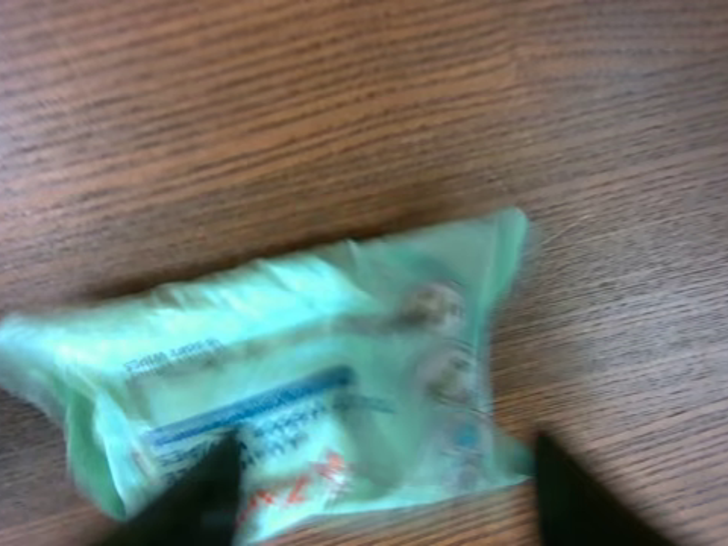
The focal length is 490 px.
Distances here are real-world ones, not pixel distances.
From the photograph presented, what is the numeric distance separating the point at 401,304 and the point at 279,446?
0.05m

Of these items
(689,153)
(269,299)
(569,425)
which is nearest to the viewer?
(269,299)

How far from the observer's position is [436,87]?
12.4 cm

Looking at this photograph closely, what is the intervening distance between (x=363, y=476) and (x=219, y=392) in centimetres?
4.2

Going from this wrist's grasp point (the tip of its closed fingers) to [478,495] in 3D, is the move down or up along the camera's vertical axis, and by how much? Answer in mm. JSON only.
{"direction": "down", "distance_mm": 45}

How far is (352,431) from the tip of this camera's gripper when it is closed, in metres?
0.03

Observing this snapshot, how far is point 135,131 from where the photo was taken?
0.12 metres

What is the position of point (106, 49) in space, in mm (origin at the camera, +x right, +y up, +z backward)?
(-58, 51, -115)

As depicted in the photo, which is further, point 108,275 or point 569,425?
point 569,425

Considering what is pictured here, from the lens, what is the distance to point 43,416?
145 mm

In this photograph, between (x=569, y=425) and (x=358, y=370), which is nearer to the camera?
(x=358, y=370)

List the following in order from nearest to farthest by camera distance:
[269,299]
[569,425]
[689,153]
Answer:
[269,299]
[689,153]
[569,425]

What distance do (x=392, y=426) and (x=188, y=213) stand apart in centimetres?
7.5

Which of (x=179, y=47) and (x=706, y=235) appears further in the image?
(x=706, y=235)

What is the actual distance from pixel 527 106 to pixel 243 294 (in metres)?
0.09

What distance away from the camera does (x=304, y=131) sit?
0.409 feet

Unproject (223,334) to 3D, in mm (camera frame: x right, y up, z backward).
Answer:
(-32, -14, -113)

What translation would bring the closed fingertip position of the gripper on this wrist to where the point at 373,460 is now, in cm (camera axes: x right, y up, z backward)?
(-0.2, -1.3, -2.7)

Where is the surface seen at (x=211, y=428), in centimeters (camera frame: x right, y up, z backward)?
(-3.5, -3.6, -11.4)

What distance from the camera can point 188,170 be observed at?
12.5cm

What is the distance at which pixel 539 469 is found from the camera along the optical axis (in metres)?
0.08

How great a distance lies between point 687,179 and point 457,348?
8.8 centimetres

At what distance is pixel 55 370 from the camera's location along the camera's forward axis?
0.359 feet

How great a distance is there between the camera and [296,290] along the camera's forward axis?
115 mm

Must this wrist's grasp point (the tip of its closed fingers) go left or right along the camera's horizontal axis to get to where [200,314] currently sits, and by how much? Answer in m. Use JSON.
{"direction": "left", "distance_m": 0.041}

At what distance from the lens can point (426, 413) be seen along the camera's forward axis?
11.9 cm

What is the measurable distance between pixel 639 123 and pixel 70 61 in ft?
0.47
